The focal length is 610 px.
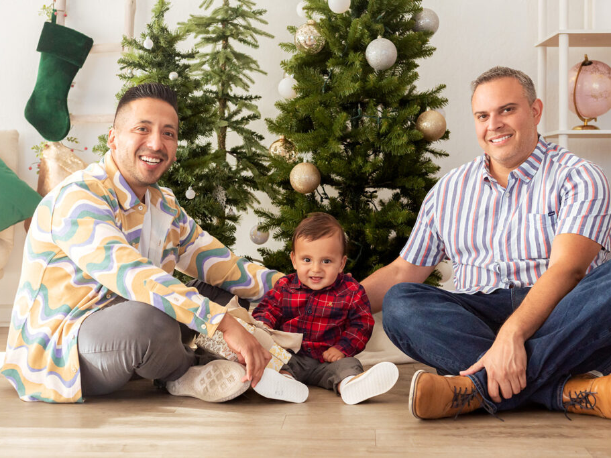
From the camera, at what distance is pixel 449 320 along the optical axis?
1423 mm

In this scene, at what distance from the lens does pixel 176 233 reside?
5.90 ft

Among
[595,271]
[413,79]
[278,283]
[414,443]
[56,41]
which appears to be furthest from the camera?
[56,41]

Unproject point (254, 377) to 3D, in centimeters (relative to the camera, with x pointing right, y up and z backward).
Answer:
(-12, -34, -142)

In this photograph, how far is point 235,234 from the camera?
118 inches

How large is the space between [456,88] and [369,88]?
0.94 metres

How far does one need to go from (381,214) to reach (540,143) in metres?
0.67

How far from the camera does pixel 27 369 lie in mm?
1513

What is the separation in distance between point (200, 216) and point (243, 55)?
0.69 meters

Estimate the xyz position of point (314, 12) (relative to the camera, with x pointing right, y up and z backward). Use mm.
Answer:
(35, 808, -2285)

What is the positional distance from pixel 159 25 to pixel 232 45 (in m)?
0.54

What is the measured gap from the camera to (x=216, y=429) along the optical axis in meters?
1.28

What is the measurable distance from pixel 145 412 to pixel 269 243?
5.24ft

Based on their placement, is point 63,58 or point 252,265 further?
point 63,58

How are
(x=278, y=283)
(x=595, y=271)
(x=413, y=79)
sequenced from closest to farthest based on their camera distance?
1. (x=595, y=271)
2. (x=278, y=283)
3. (x=413, y=79)

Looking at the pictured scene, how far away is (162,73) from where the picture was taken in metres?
2.36

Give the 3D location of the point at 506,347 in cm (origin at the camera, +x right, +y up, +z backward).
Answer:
(42, -25, -128)

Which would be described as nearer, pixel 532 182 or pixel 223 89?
pixel 532 182

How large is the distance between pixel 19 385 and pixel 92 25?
209 cm

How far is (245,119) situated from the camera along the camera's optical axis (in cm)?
252

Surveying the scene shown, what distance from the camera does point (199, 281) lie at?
6.28 feet

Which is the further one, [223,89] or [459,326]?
[223,89]

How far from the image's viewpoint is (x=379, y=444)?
117 cm
